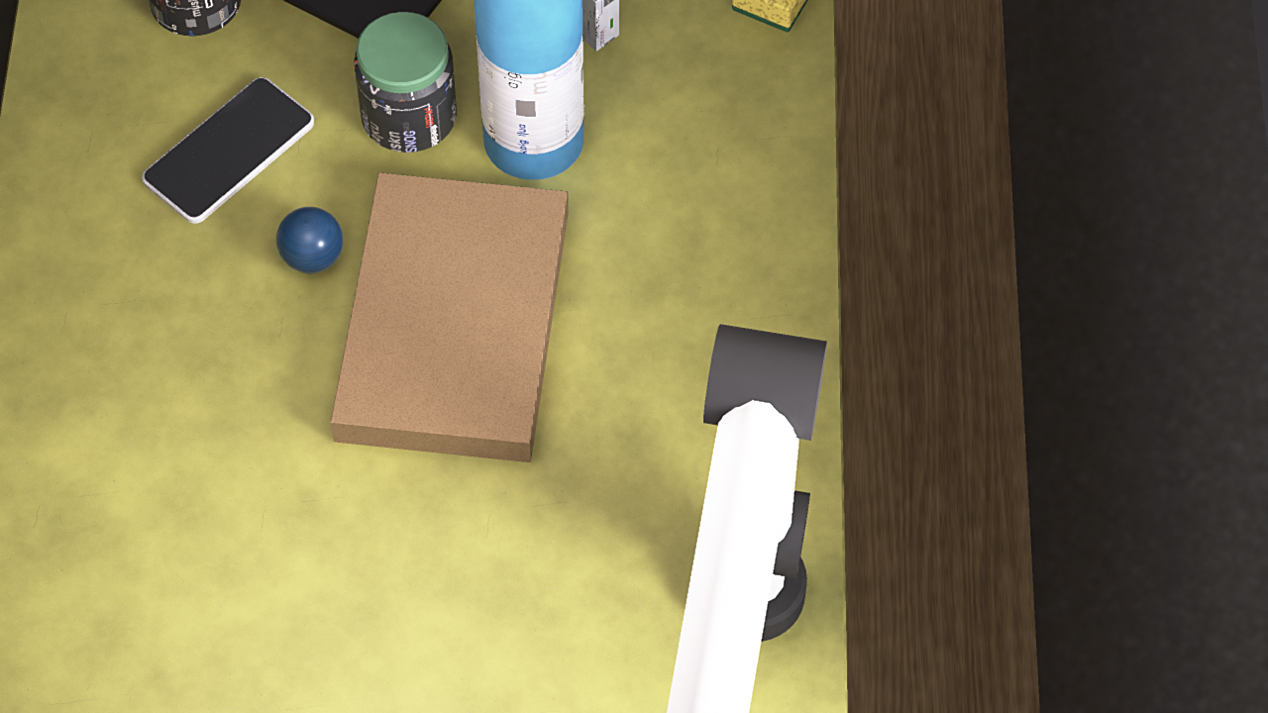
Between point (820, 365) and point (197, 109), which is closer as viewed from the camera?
point (820, 365)

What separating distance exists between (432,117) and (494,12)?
0.630 feet

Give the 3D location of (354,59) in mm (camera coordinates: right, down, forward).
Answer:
(-238, -253, 2433)

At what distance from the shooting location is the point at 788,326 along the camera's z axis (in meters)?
2.40

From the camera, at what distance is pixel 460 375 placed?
7.654 feet

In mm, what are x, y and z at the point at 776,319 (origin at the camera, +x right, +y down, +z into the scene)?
(120, -31, 2402)

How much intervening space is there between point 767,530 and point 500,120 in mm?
692

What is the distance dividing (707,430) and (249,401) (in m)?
0.38

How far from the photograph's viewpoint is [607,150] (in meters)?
2.49

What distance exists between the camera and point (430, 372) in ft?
7.66

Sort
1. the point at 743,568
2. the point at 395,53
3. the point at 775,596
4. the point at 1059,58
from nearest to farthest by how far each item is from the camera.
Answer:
1. the point at 743,568
2. the point at 775,596
3. the point at 395,53
4. the point at 1059,58

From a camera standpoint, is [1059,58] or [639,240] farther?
[1059,58]

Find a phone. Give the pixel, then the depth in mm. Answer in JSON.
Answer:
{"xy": [228, 150], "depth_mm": 2475}

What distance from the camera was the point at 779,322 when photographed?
7.877 feet

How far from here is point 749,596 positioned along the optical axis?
1.80 meters

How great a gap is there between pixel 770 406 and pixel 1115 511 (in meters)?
0.84

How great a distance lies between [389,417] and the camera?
2313 millimetres

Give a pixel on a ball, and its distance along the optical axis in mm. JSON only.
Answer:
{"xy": [309, 240], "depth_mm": 2377}

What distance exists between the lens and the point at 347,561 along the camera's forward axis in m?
2.29
